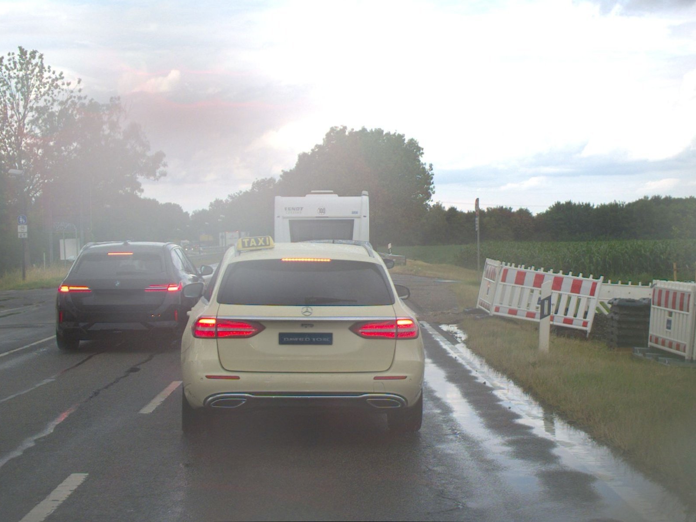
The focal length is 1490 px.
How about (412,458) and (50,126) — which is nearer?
(412,458)

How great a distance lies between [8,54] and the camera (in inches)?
3032

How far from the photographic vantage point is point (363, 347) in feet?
34.3

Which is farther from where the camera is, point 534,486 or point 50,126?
point 50,126

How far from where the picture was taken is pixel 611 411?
12195 millimetres

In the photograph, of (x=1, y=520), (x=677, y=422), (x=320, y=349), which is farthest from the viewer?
(x=677, y=422)

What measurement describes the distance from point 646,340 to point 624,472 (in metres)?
13.6

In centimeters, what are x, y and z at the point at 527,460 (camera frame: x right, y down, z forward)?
(123, 136, 1025)

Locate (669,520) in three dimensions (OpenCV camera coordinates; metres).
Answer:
(1.76, 1.41, 8.16)

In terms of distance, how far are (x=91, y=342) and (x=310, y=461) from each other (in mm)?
10045

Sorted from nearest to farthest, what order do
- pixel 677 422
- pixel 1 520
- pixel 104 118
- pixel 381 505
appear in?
pixel 1 520 < pixel 381 505 < pixel 677 422 < pixel 104 118

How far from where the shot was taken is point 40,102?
79.1 meters

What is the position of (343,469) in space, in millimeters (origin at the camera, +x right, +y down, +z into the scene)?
(-29, 1412, 10182)

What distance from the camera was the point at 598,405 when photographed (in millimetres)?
12676

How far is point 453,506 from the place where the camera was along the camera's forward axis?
8.59m

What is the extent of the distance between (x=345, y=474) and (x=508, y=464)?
3.61 feet

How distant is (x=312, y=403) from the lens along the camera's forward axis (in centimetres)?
1023

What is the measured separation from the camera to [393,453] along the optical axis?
10550mm

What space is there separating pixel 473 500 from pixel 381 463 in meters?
1.69

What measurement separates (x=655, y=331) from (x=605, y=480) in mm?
14041

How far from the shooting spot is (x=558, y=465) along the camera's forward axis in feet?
33.6

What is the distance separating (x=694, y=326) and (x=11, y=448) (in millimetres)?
12319

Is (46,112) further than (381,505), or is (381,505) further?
(46,112)
